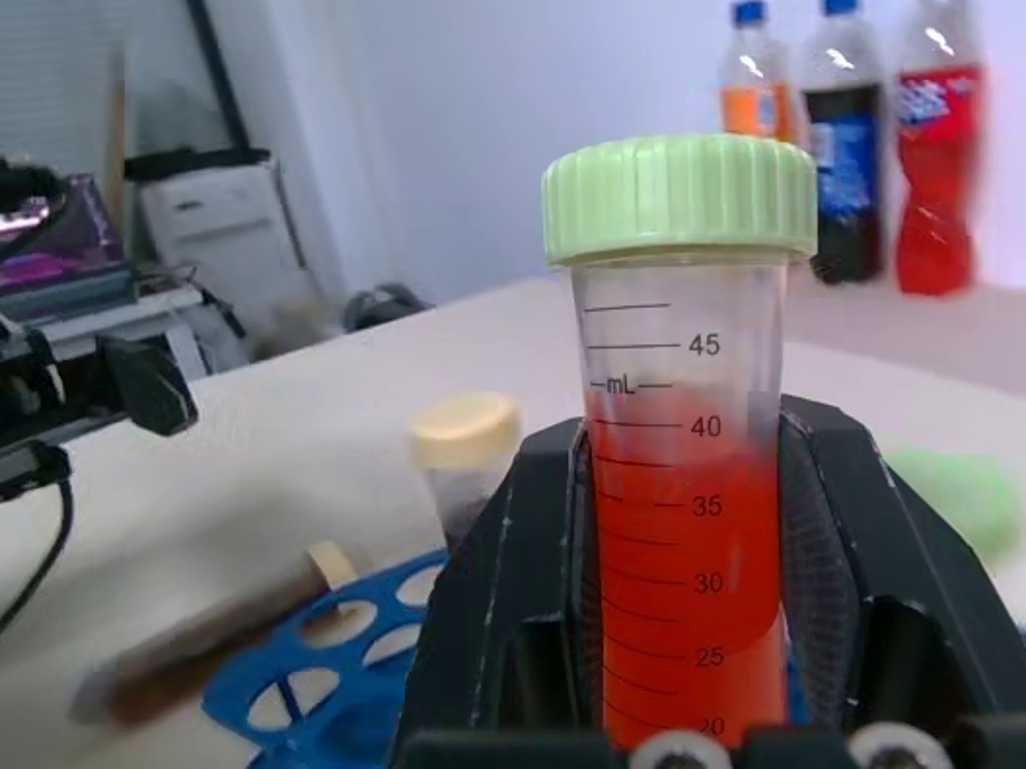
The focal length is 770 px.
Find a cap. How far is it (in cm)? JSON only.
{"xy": [697, 189], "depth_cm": 7.8}
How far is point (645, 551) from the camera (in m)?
0.092
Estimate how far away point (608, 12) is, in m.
0.871
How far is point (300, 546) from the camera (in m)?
0.411
